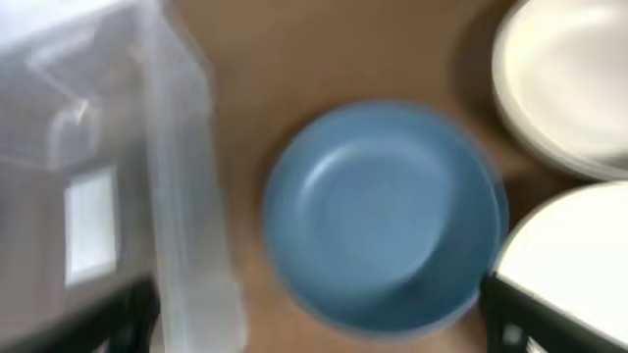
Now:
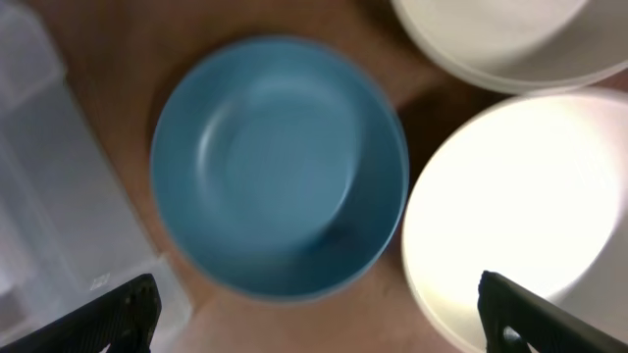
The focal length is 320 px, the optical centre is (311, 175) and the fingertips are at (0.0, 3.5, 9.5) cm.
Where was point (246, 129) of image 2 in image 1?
[348, 177]
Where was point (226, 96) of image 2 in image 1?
[338, 146]
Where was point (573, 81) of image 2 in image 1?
out of view
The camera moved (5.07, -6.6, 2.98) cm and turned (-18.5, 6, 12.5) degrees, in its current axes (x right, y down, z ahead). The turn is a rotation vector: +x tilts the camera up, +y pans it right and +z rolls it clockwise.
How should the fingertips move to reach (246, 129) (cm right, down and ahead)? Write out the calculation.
Match in image 1: (348, 177)
Lens distortion: small
Without the rotation = (348, 177) rotated by (18.5, -6, -12.5) degrees = (303, 66)
Parallax in y = 66 - 129 = -63 px
Pixels from centre = 66 - 175 = -109 px
Depth = (focal length * move down - pixels from centre * move ahead) / parallax = (320 * (-6.6) - (-109) * 2.98) / (-63) = (-2112 - (-324.82)) / (-63) = -1787.18 / (-63) = 28.4 cm
Right of the camera = (x - centre x) * depth / focal length = (246 - 311) * 28.4 / 320 = -5.8 cm
Down from the camera = (y - centre y) * depth / focal length = (129 - 175) * 28.4 / 320 = -4.1 cm
Offset = (right, down, depth) - fingertips = (-5.8, -4.1, 28.4) - (0.0, 3.5, 9.5) = (-5.8, -7.6, 18.9) cm
Between the fingers? no
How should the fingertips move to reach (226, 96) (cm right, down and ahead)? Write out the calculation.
Match in image 1: (338, 146)
Lens distortion: small
Without the rotation = (338, 146) rotated by (18.5, -6, -12.5) degrees = (286, 34)
Parallax in y = 34 - 96 = -62 px
Pixels from centre = 34 - 175 = -141 px
Depth = (focal length * move down - pixels from centre * move ahead) / parallax = (320 * (-6.6) - (-141) * 2.98) / (-62) = (-2112 - (-420.18)) / (-62) = -1691.82 / (-62) = 27.3 cm
Right of the camera = (x - centre x) * depth / focal length = (226 - 311) * 27.3 / 320 = -7.3 cm
Down from the camera = (y - centre y) * depth / focal length = (96 - 175) * 27.3 / 320 = -6.7 cm
Offset = (right, down, depth) - fingertips = (-7.3, -6.7, 27.3) - (0.0, 3.5, 9.5) = (-7.3, -10.2, 17.8) cm
Between the fingers? no
